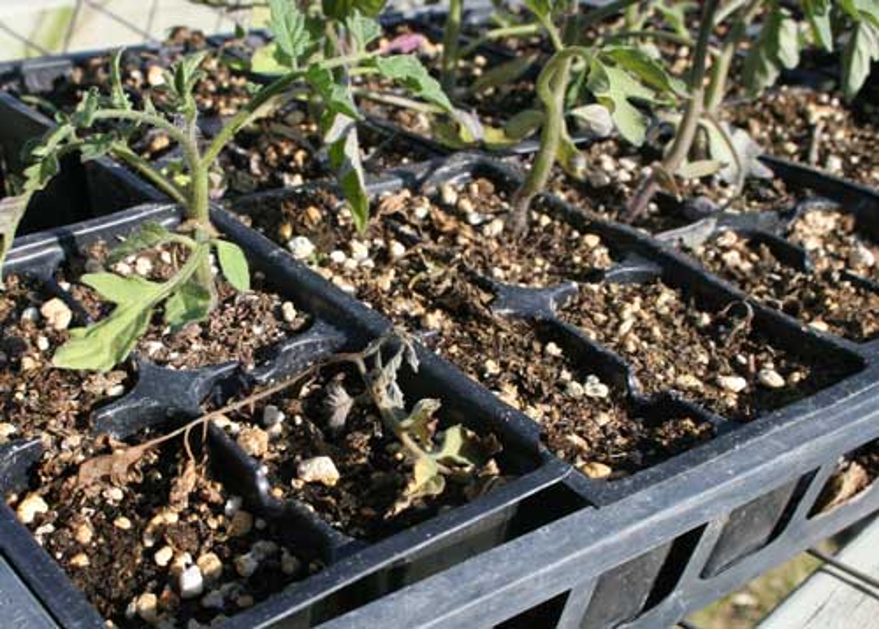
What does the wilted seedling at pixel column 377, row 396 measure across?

1.4 inches

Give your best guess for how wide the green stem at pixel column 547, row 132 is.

0.2 inches

